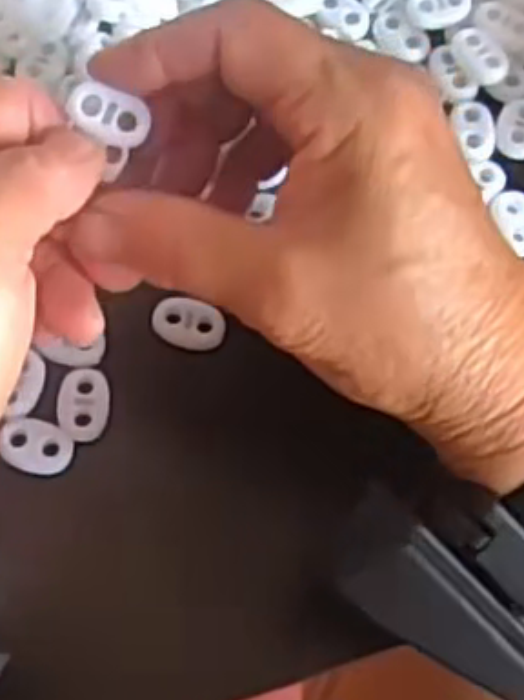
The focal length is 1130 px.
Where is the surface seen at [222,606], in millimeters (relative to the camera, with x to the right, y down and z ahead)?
(-12, 76, 337)

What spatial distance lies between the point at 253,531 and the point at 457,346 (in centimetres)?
10.0

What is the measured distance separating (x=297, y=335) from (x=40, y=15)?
0.545 ft

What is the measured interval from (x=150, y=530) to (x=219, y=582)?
0.026 meters

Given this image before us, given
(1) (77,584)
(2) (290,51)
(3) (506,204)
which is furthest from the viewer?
(3) (506,204)

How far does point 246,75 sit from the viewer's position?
0.892ft

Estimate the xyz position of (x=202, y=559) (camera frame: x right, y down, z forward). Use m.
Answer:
(-0.018, 0.063, 0.341)

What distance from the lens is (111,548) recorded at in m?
0.340

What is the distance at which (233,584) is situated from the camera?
0.339m

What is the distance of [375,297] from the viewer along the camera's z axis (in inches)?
10.61

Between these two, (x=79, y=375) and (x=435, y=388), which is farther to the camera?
(x=79, y=375)

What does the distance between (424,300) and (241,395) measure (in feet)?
0.306

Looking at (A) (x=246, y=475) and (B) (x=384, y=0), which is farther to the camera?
(B) (x=384, y=0)

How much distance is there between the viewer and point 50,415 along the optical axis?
0.340 metres

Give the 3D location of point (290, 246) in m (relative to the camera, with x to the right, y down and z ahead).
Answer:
(0.007, -0.025, 0.269)

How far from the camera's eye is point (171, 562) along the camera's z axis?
341mm

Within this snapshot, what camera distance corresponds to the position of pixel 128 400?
0.347 m

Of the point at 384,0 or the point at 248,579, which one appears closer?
the point at 248,579

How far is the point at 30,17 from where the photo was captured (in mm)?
371

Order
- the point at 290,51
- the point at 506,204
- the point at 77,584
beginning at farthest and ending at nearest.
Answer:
the point at 506,204 → the point at 77,584 → the point at 290,51

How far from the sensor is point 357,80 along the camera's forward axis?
26.7 cm

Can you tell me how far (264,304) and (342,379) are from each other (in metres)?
0.029
